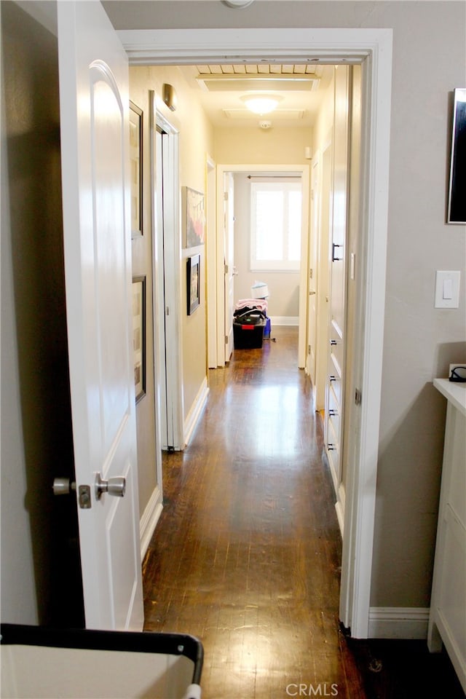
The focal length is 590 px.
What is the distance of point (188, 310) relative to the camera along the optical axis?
422 centimetres

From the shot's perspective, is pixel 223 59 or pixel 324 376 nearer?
pixel 223 59

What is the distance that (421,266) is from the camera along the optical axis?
193 cm

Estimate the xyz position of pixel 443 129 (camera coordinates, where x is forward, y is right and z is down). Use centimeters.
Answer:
(186, 66, -69)

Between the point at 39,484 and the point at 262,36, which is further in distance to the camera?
the point at 262,36

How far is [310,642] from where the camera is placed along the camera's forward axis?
83.7 inches

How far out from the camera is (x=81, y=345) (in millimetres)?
1182

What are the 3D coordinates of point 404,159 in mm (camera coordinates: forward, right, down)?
(1872, 542, -601)

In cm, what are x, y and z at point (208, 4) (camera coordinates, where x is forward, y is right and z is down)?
(179, -7, -104)

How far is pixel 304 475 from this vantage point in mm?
3584

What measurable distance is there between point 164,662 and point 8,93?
111cm

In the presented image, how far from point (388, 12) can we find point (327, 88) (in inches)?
103

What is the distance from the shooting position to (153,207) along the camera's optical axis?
2916 mm

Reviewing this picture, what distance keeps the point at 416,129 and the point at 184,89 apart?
249cm

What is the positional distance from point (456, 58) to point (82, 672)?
191 cm

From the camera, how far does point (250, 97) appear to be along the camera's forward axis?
444 centimetres

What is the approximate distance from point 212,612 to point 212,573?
274 mm

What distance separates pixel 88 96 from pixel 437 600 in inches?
74.1

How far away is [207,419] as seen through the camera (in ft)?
15.3

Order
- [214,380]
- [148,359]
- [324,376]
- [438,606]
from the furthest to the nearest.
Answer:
1. [214,380]
2. [324,376]
3. [148,359]
4. [438,606]

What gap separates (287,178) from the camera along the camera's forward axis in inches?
342

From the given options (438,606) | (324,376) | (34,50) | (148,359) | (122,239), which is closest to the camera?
(34,50)

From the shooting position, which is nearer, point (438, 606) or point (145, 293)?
point (438, 606)
